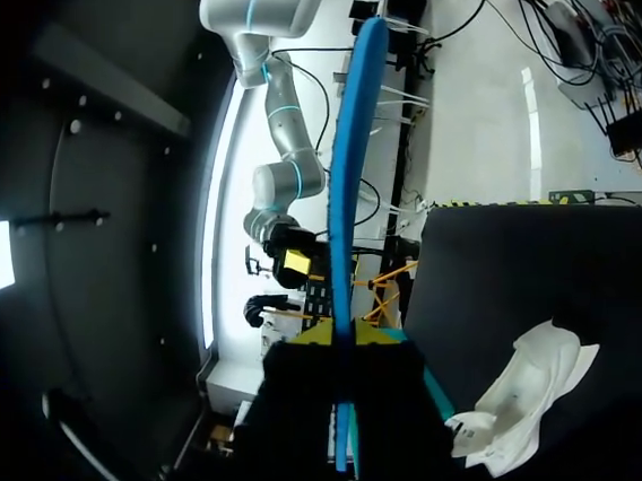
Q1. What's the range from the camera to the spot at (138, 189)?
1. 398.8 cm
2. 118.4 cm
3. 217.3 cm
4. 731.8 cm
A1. 3.

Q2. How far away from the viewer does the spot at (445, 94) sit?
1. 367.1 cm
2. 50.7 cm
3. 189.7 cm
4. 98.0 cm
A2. 3.

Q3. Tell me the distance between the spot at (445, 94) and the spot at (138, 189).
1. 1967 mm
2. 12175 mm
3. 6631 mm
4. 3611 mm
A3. 4.

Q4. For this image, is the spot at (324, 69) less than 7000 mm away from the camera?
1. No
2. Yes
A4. 2.

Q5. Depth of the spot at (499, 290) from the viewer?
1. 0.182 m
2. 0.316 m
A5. 2.

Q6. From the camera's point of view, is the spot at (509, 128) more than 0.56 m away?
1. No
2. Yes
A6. 2.

